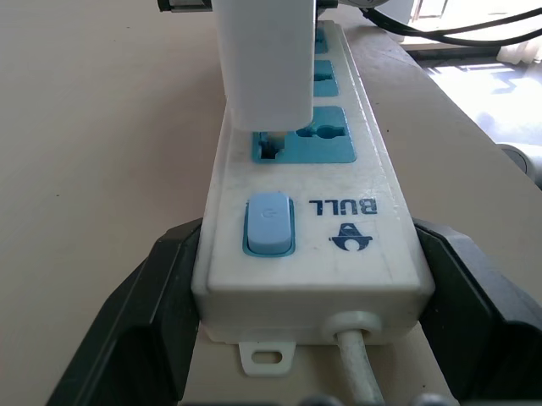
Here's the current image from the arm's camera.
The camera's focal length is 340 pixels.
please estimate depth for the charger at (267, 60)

7.6 centimetres.

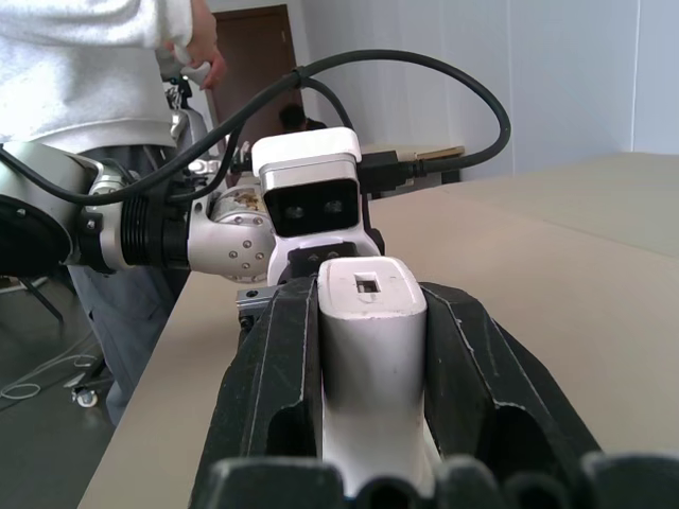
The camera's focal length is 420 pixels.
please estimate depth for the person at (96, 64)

72.6 centimetres.

